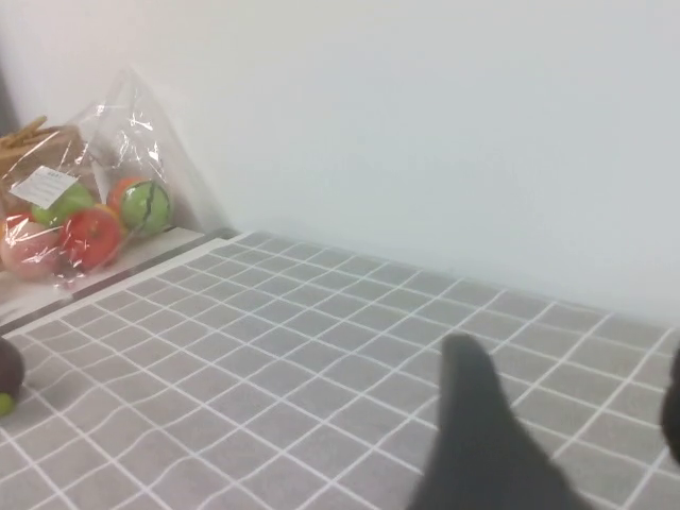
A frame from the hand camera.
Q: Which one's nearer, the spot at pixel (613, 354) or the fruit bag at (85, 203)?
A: spot at pixel (613, 354)
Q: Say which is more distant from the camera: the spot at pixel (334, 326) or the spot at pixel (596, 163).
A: spot at pixel (334, 326)
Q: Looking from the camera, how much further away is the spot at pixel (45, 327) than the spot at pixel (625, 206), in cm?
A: 21.3
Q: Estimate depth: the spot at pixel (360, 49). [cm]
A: 62.2
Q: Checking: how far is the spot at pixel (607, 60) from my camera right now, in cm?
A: 47.9
